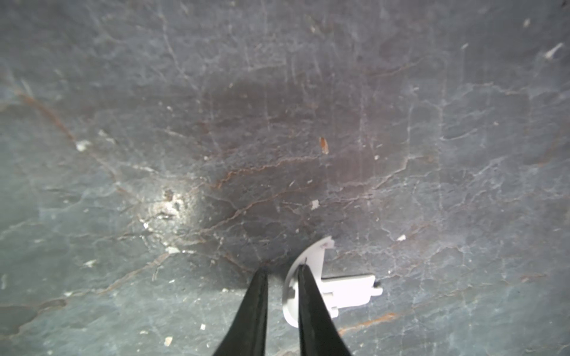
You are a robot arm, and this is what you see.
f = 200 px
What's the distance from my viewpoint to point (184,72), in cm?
6.5 cm
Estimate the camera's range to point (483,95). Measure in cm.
8.4 cm
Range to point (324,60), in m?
0.070 m
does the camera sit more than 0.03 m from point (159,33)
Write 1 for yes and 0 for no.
1
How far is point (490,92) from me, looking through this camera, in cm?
8.5 cm
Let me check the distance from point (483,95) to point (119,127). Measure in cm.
14.3 cm
